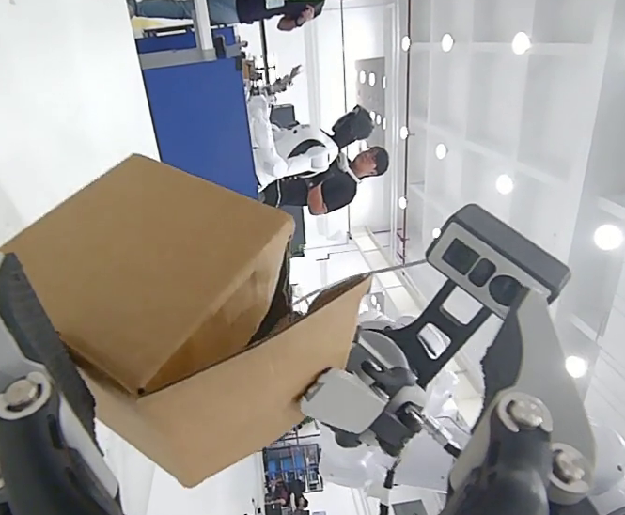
- depth of point x=88, y=32
Use cm.
- Approximately 34.8cm
- Tell me how far it is between point x=271, y=154 and point x=42, y=109. Use cm.
- Approximately 209.7cm
- In this picture, how far from the camera is point x=184, y=24, in cm?
- Approximately 319.3cm
- Work out how far point x=42, y=109 is from the camera's viewpoint. Use cm.
- Approximately 25.3cm
